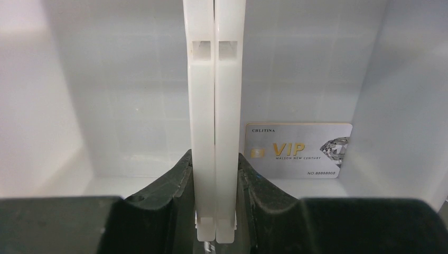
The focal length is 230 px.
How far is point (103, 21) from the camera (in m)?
0.150
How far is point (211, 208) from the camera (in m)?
0.114
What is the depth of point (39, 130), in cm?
15.3
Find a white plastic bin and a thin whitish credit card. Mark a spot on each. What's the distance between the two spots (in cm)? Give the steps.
White plastic bin: pixel (346, 57), depth ≈ 16.1 cm
Thin whitish credit card: pixel (291, 150), depth ≈ 18.9 cm
Offset in the image plane ≈ 7.5 cm
Depth offset = 18.9 - 16.1 = 2.8 cm
Straight-line distance = sqrt(offset in the image plane^2 + depth offset^2) = sqrt(7.5^2 + 2.8^2) = 8.0 cm
